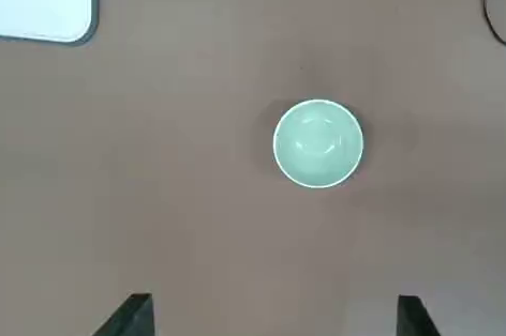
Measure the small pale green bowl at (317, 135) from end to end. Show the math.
Real size ≈ 12.1 cm
Endpoints: (273, 143), (362, 143)
Size in pixels = 362 − 273 = 89 px
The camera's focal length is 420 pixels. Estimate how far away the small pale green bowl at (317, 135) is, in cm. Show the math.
Depth = focal length × real size / size in pixels = 420 × 12.1 / 89 = 57.1 cm
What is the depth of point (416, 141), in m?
0.61
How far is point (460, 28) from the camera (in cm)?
57.6
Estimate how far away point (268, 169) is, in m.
0.62
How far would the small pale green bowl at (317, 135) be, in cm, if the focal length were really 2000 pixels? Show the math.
Depth = focal length × real size / size in pixels = 2000 × 12.1 / 89 = 271.9 cm
